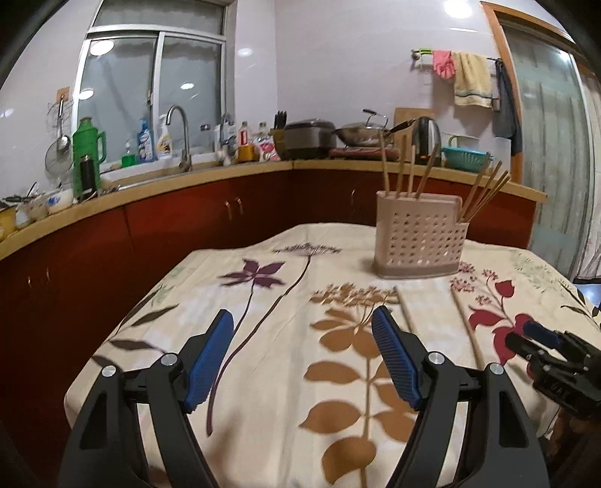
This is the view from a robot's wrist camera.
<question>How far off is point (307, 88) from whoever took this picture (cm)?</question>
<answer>139.9</answer>
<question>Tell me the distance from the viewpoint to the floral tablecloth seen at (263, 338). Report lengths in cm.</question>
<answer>27.4</answer>
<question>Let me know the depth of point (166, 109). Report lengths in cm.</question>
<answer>105.1</answer>
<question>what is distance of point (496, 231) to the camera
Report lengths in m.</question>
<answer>0.624</answer>
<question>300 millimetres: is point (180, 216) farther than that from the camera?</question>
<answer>yes</answer>
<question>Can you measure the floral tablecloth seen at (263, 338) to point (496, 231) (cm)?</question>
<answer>86.3</answer>
